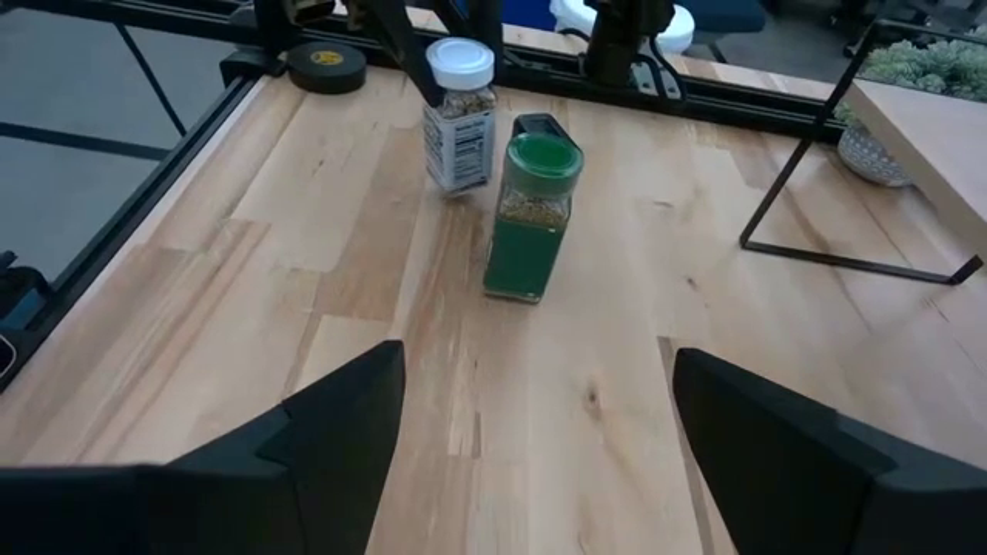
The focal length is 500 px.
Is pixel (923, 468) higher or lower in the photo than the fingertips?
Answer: Pixel (923, 468) is lower in the photo.
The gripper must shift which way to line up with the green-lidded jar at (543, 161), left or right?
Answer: That's right.
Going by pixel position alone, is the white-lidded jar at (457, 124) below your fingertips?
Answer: No.
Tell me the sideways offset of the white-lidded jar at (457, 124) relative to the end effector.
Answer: Approximately 3.7 cm to the left.
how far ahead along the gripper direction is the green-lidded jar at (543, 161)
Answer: About 18.4 cm along the axis.
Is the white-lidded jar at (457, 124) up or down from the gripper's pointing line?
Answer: It's up.
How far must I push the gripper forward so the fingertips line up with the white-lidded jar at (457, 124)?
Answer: Looks like 26.1 cm.
